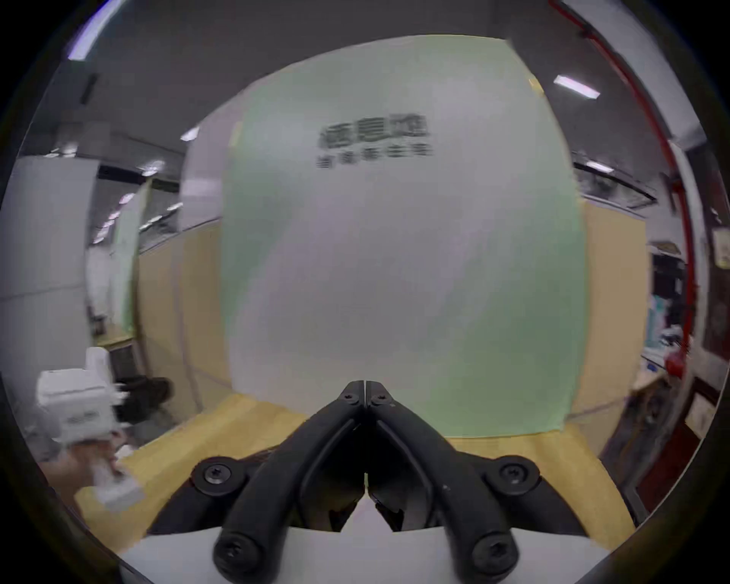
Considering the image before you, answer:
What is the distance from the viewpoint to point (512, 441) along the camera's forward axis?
406mm

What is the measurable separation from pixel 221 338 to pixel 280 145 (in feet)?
2.394

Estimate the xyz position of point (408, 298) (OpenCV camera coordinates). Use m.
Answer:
(0.100, 0.013, 0.489)

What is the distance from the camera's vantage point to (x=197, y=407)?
864mm

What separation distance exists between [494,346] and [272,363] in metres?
0.631

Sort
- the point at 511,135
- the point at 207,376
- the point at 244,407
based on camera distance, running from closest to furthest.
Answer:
1. the point at 511,135
2. the point at 244,407
3. the point at 207,376

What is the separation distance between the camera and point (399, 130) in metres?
0.468

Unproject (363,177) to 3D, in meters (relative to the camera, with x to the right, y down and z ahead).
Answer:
(-0.004, -0.293, 0.504)

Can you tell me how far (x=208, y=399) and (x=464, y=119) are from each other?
1.491m

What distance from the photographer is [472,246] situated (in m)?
0.440

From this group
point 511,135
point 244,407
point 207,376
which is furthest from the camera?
point 207,376

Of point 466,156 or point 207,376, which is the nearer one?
point 466,156

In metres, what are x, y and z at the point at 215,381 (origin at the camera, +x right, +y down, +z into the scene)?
(-0.661, 0.393, 0.752)

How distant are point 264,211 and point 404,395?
0.667 metres

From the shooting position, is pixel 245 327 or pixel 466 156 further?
pixel 245 327

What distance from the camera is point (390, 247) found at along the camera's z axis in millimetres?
495

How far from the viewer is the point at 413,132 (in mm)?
458

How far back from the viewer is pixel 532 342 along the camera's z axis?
0.402 meters

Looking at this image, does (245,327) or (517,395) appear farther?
(245,327)

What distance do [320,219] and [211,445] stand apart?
2.310 ft

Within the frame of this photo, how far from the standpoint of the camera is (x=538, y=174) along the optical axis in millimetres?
369

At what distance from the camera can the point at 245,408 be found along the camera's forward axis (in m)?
0.605

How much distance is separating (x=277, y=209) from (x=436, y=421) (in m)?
0.744
